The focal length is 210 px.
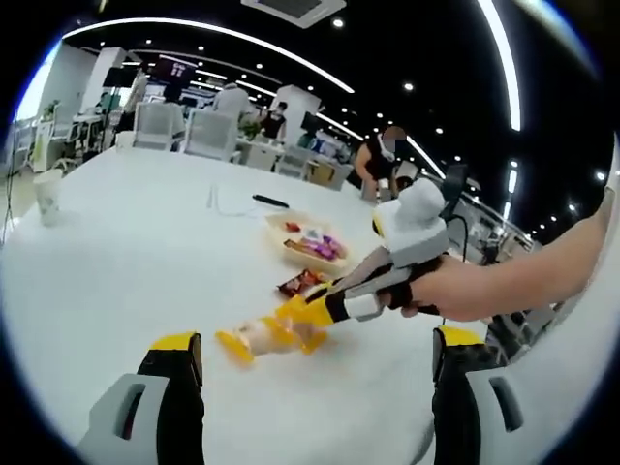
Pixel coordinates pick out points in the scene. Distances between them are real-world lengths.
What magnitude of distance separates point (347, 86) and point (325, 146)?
6.540ft

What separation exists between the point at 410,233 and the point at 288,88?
608.9 cm

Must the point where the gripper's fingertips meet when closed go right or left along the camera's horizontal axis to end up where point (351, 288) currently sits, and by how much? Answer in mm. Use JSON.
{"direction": "right", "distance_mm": 41}

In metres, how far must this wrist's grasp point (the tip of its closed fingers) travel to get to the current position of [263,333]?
0.100

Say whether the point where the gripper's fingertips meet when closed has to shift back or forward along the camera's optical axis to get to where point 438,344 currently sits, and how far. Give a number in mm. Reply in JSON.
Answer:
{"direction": "back", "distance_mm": 39}

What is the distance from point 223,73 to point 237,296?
21.005ft

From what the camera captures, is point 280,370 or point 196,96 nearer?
point 280,370

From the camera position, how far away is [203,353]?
0.523 ft

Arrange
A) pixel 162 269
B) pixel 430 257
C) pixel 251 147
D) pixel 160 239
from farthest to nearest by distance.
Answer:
pixel 251 147 → pixel 160 239 → pixel 162 269 → pixel 430 257

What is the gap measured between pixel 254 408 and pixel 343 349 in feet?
0.467

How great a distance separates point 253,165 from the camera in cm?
264.3

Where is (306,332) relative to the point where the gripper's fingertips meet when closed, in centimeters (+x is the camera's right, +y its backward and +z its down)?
(-0.6, -10.6, 6.5)

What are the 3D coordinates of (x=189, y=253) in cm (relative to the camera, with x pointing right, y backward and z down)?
(-19.2, -27.6, 2.5)

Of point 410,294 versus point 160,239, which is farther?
point 160,239

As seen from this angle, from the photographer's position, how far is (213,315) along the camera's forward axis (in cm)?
20.7

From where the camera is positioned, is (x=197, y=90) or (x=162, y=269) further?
(x=197, y=90)

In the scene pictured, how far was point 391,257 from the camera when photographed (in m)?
0.183

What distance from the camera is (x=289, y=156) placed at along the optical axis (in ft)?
9.478

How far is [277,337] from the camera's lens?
0.201 metres

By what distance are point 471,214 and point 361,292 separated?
597.1cm

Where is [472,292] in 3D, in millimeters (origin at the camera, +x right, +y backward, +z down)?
(149, -146, 51)

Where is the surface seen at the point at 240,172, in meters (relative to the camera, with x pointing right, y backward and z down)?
(-0.314, -0.818, -0.278)

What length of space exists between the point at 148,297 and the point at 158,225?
6.75 inches

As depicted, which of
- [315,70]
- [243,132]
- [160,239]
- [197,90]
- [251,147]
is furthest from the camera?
[197,90]

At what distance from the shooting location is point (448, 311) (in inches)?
6.53

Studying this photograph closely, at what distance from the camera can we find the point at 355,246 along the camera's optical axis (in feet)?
1.907

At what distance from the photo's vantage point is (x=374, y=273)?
0.701 ft
